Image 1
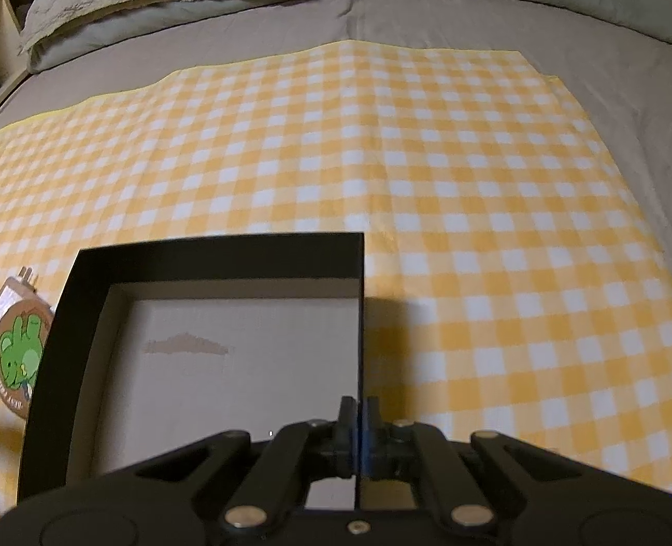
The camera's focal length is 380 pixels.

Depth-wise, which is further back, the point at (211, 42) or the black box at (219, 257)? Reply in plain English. That's the point at (211, 42).
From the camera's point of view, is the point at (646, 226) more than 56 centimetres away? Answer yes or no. No
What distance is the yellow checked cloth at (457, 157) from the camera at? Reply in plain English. Approximately 34.0 centimetres.
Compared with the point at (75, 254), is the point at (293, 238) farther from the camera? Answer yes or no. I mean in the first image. No
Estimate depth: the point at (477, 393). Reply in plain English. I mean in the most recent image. Looks like 21.8 centimetres.
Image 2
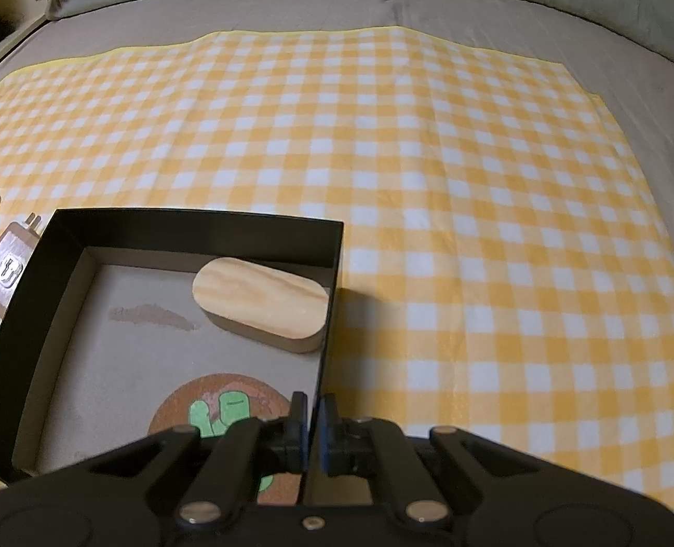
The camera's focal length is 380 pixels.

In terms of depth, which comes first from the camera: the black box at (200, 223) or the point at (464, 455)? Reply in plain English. The point at (464, 455) is nearer the lens.
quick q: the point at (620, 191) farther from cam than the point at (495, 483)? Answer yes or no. Yes
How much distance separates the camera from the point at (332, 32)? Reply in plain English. That's 45.5 centimetres.
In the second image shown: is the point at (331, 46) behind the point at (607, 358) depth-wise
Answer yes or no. Yes
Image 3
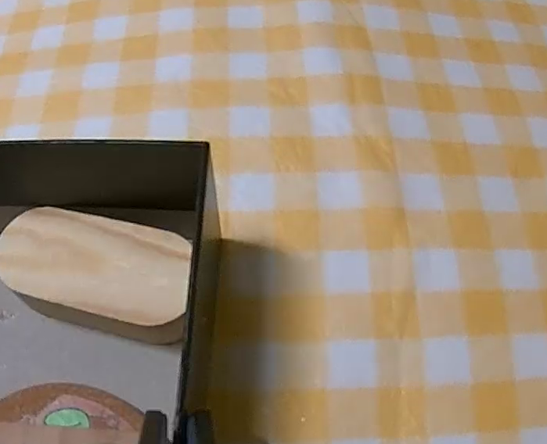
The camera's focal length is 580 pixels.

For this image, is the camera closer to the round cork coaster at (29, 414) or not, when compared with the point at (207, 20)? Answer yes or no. Yes
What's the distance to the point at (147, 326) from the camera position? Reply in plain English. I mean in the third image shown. It's about 20.8 centimetres away.
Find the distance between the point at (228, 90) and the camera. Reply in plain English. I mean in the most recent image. Around 29.0 centimetres.
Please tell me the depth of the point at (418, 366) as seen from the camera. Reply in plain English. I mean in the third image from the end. Roughly 23.2 centimetres from the viewpoint.
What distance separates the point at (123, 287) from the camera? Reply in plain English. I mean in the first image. Maybe 25.0 centimetres.
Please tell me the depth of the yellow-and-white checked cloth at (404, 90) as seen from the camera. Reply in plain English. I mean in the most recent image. Roughly 29.4 centimetres.
